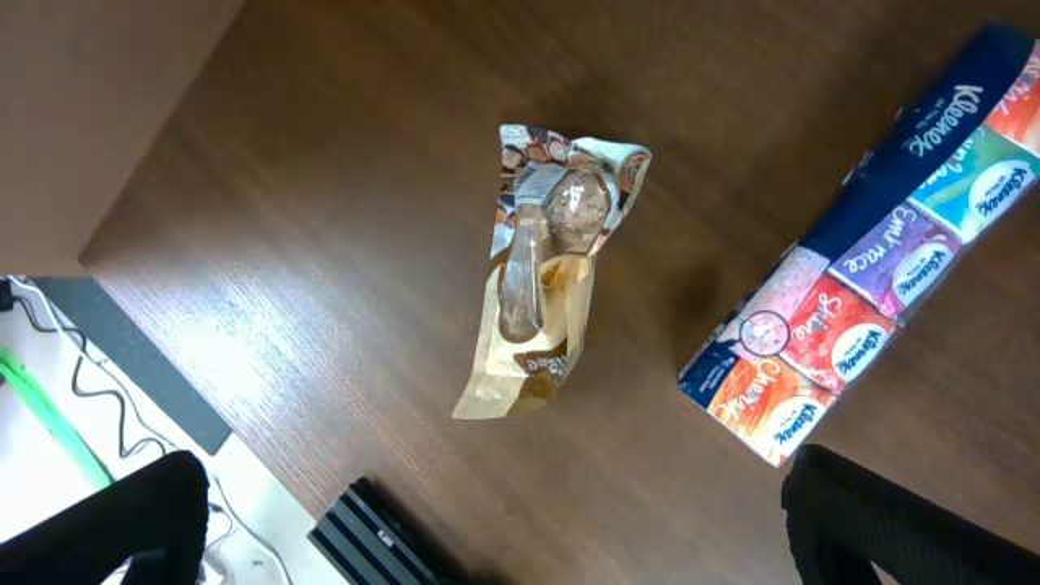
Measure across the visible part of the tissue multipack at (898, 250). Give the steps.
Physical size: about 7.3 cm
Edge pixels: (837, 196), (938, 285)
Size in pixels = sqrt((938 - 837)^2 + (285 - 196)^2) = 135 px
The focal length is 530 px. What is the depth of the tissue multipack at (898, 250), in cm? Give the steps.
Depth = focal length * physical size / size in pixels = 530 * 7.3 / 135 = 28.7 cm
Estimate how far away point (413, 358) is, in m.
0.424
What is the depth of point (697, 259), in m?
0.373
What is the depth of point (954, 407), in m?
0.336
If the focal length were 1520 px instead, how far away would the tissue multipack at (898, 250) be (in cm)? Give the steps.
Depth = focal length * physical size / size in pixels = 1520 * 7.3 / 135 = 82.2 cm
